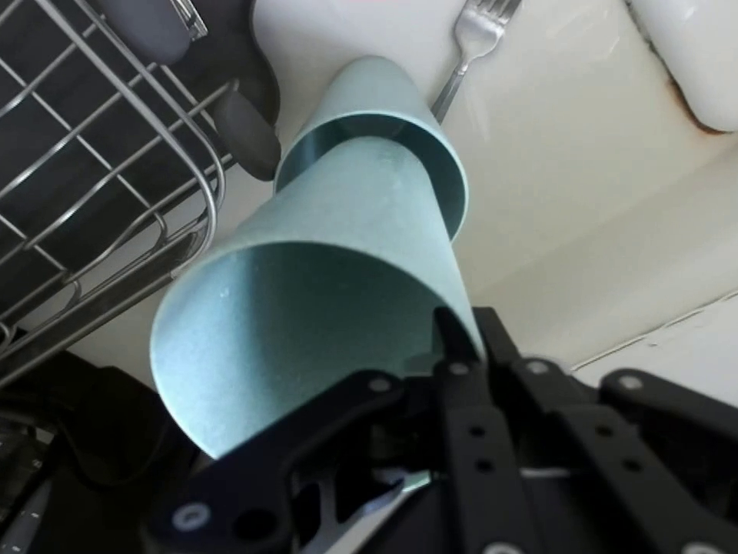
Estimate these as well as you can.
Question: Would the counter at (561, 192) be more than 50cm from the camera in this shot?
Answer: no

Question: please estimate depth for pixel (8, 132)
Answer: 34.6cm

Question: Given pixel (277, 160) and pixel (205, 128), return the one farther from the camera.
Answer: pixel (205, 128)

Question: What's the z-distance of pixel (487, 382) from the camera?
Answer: 12.3cm

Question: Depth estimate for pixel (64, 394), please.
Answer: 48.3cm

